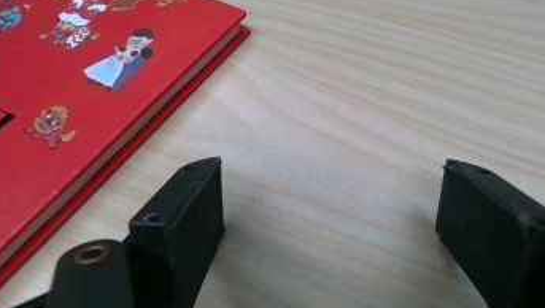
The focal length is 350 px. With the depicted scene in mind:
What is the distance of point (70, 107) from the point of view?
12.0 centimetres

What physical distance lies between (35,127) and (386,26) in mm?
140

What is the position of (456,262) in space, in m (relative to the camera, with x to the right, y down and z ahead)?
(0.051, 0.030, 0.091)

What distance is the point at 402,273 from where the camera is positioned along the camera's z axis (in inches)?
3.77

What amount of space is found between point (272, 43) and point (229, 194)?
7.1cm

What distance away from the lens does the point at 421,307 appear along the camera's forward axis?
0.298 feet

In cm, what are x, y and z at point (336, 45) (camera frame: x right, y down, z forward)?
(2.7, -4.6, 14.5)

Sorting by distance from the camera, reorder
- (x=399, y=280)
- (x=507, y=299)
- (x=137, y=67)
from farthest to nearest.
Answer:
(x=137, y=67)
(x=399, y=280)
(x=507, y=299)

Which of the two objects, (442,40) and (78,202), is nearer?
(78,202)

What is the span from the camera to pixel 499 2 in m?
0.154

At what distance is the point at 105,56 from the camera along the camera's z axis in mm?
132

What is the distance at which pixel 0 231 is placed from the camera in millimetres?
98

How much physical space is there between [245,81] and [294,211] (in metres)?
0.058

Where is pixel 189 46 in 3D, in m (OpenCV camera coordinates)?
(-0.031, -0.040, 0.132)

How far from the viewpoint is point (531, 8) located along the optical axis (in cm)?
15.1

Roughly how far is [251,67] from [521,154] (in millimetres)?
104

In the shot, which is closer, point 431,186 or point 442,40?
point 431,186

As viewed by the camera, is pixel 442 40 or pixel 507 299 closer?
pixel 507 299

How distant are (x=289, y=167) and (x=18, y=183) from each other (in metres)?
0.081

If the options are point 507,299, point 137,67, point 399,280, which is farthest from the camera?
point 137,67

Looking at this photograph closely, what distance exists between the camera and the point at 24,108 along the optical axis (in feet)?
0.394

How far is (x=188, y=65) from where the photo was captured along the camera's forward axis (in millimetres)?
127

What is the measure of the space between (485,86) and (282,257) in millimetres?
102
